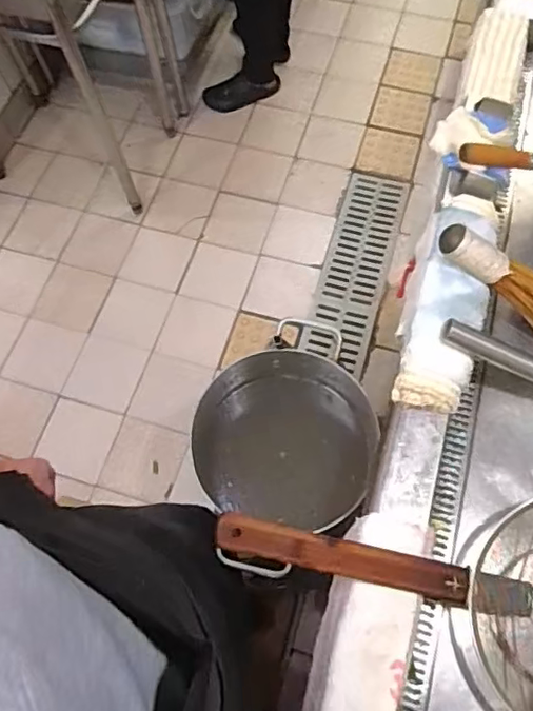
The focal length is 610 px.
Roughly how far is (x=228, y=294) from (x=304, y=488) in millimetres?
861

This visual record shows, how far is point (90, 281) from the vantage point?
6.090 ft

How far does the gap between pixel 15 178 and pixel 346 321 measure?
119.3cm

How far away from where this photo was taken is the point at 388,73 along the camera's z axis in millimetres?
2112

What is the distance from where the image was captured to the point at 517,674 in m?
0.78

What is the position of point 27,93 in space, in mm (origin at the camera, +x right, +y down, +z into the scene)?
(-818, -901, 2037)

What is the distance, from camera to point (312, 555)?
703mm

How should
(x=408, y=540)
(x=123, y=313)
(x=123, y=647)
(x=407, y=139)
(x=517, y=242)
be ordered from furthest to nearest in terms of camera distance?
(x=407, y=139) → (x=123, y=313) → (x=517, y=242) → (x=408, y=540) → (x=123, y=647)

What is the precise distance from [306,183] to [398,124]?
395mm

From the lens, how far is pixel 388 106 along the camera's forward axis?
6.687 ft

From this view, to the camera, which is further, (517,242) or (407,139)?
(407,139)

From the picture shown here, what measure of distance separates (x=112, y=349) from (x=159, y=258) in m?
0.33

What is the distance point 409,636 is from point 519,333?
0.49 m

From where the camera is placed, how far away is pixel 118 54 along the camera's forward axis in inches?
78.49

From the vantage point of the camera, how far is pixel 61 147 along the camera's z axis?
6.646ft

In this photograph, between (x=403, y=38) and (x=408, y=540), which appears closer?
(x=408, y=540)

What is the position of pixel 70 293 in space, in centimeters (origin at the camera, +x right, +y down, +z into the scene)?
(-59.7, -19.1, 183.8)

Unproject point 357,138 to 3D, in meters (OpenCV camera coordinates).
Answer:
(0.304, -0.727, 1.989)

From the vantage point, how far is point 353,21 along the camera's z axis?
87.43 inches

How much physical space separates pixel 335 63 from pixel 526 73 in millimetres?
1105

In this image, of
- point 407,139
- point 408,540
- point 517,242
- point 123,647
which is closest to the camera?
point 123,647

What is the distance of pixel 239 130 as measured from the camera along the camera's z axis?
201.2cm

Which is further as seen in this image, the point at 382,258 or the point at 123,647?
the point at 382,258
